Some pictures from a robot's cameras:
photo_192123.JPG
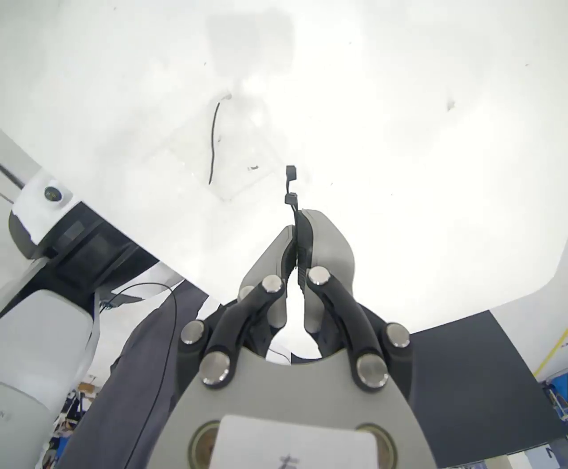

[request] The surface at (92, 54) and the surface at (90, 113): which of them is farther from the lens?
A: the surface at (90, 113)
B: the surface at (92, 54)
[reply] A
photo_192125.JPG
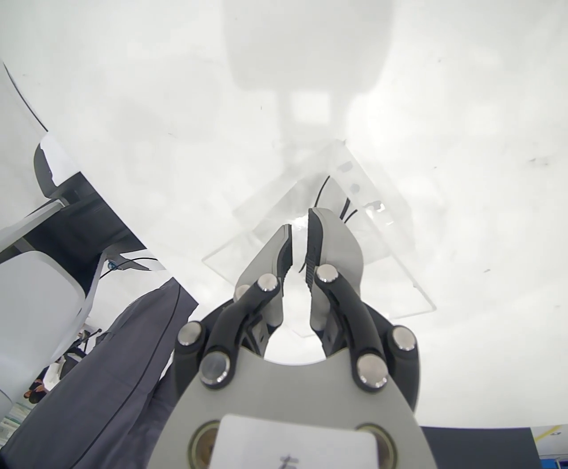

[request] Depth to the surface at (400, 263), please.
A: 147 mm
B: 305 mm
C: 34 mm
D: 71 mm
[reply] A
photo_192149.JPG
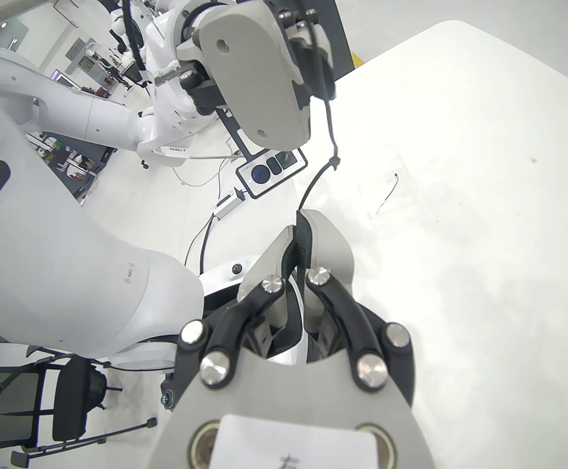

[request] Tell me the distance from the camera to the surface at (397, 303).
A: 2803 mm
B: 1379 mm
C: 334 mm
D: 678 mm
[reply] C
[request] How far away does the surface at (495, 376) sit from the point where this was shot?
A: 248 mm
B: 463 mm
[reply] A
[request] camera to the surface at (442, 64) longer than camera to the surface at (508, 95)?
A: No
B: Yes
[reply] B
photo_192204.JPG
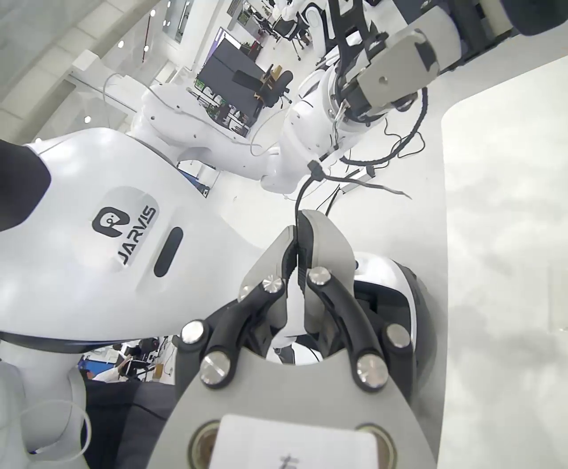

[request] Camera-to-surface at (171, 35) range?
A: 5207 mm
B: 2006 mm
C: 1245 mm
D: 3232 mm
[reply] A
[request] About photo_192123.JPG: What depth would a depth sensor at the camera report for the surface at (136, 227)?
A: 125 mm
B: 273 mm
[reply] B
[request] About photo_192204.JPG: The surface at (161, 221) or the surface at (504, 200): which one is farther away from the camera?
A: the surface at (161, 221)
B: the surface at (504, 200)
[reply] B
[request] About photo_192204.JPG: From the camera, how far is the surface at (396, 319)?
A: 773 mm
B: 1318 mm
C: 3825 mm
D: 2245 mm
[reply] A
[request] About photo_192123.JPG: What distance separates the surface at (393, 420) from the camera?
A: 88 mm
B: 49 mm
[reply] B
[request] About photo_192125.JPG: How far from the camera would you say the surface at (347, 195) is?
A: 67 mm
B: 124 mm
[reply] B
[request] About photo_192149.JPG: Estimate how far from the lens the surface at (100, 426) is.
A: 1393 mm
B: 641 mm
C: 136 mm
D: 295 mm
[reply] A
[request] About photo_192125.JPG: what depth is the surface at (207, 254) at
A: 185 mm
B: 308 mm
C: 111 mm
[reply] A
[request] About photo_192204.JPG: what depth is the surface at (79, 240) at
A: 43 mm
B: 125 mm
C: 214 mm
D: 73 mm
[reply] C
